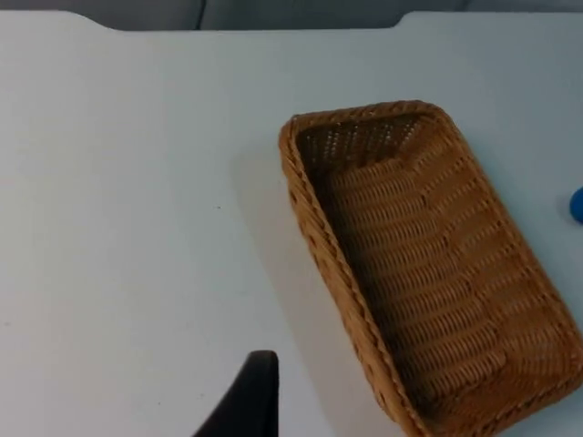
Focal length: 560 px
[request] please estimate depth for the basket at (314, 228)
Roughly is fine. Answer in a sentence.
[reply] The camera sees the basket at (314, 228) at a depth of 46 cm.
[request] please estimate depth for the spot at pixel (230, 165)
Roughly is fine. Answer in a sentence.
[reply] The camera sees the spot at pixel (230, 165) at a depth of 54 cm.
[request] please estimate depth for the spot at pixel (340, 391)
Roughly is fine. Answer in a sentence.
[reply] The camera sees the spot at pixel (340, 391) at a depth of 46 cm.
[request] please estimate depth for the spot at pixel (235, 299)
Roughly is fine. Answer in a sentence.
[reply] The camera sees the spot at pixel (235, 299) at a depth of 47 cm.
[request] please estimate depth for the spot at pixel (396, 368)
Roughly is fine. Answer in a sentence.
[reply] The camera sees the spot at pixel (396, 368) at a depth of 47 cm.
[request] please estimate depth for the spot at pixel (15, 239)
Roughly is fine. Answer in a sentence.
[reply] The camera sees the spot at pixel (15, 239) at a depth of 44 cm.
